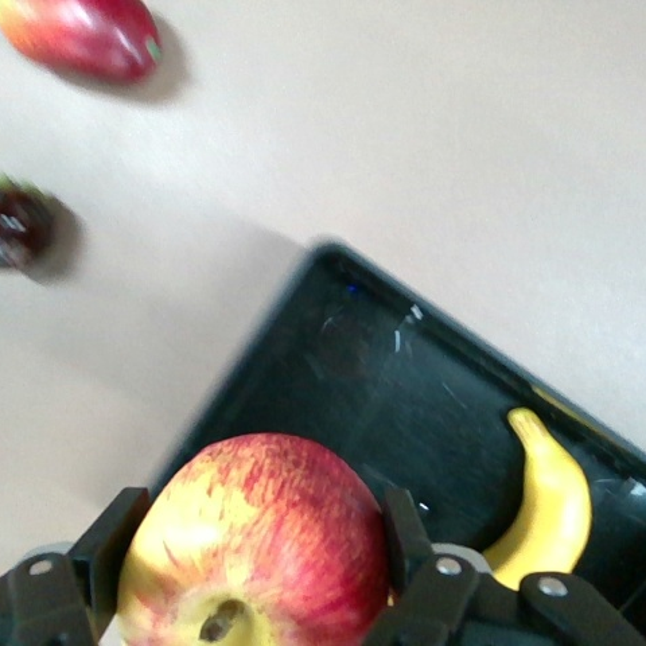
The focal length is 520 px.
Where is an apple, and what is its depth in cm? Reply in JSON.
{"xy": [257, 548], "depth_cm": 11.7}
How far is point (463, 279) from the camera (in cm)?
34.8
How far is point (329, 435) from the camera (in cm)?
36.9
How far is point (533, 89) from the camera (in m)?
0.330
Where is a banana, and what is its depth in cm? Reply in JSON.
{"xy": [544, 539], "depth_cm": 31.9}
